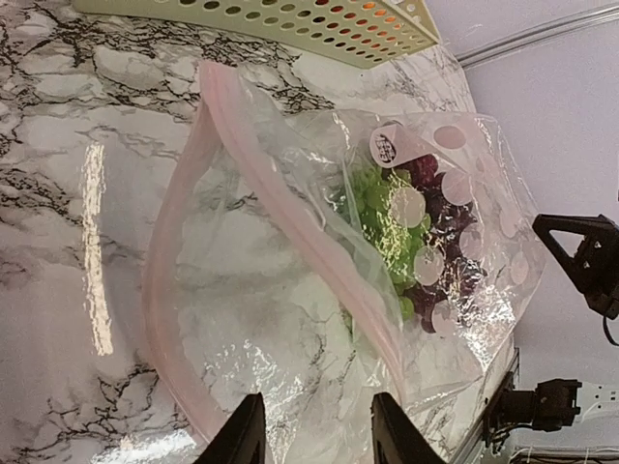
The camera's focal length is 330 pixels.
What's the distance from my viewpoint to the basket at (358, 33)?
(A) 447 mm (B) 214 mm
Answer:
(B)
Before grasping the basket at (358, 33), does the gripper need to go left?
(A) No (B) Yes
Answer:
(A)
Quick one: fingertip distance to the bagged fake food at (323, 299)?
(A) 69 mm (B) 183 mm (C) 112 mm
Answer:
(C)
How much should the hand move up or down, in its own frame, to line up with the basket at (358, 33)?
(A) up 142 mm (B) down 142 mm
Answer:
(A)
